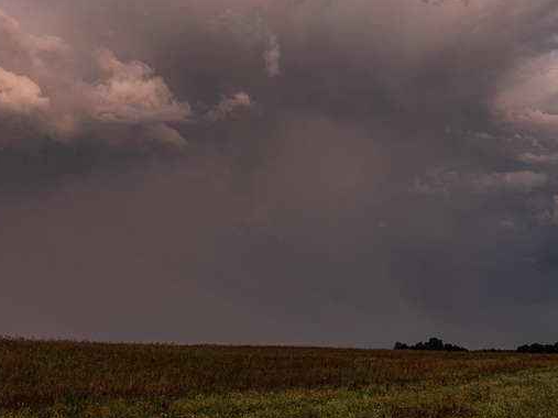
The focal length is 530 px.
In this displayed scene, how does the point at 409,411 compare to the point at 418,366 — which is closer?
the point at 409,411

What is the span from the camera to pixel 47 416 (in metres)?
14.0

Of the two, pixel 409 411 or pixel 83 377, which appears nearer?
pixel 409 411

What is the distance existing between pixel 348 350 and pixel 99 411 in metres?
60.7

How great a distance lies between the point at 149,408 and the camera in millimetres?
16484

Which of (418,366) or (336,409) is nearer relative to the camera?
(336,409)

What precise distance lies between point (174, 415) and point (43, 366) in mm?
10786

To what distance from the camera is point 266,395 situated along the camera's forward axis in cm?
2072

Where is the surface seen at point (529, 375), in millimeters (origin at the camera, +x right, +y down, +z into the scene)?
(16325, 10961, 38018)

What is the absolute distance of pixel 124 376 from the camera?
22.2 m

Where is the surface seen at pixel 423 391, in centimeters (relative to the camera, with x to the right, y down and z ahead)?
(619, 804, 2496)

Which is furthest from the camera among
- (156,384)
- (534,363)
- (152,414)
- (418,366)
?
(534,363)

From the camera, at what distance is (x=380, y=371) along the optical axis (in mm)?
33672

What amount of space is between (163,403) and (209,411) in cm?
201

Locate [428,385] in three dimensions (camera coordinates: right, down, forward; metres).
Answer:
(7.24, 8.77, 28.08)

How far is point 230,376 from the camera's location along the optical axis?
25646 mm

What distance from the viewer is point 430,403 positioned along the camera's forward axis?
19518 millimetres

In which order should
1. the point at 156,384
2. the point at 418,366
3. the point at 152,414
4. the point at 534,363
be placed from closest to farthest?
the point at 152,414 < the point at 156,384 < the point at 418,366 < the point at 534,363

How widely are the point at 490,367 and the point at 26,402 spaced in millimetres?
35833

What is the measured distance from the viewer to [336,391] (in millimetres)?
23460

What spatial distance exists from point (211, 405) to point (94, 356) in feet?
45.5

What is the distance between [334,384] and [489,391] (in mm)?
6851

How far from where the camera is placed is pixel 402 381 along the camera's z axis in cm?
2959
